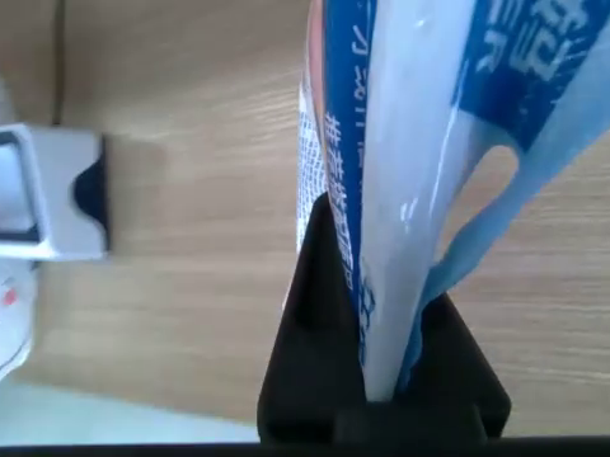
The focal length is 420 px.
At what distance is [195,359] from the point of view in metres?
0.345

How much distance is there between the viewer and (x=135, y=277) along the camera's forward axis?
1.213ft

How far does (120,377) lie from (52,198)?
0.560 ft

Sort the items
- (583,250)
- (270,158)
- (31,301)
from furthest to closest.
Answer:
(31,301) → (270,158) → (583,250)

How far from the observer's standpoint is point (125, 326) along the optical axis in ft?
1.238

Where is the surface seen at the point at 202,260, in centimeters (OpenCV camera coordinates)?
(-8.2, 2.6, 33.7)

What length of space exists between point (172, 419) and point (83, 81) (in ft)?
1.041

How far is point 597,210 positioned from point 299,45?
0.216 m

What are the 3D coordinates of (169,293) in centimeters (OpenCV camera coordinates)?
(-11.4, 5.5, 35.3)

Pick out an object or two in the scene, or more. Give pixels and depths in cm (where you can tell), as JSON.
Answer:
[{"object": "scanner", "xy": [31, 192], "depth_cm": 32.6}, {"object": "packet", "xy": [420, 165]}]

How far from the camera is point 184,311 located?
347mm

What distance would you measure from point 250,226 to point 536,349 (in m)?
0.206

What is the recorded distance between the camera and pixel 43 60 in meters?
0.414

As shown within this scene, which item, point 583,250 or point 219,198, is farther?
point 219,198

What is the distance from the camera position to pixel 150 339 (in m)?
0.364

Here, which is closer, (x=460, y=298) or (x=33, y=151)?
(x=460, y=298)

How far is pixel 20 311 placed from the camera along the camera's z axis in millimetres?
406

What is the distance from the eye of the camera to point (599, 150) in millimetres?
221
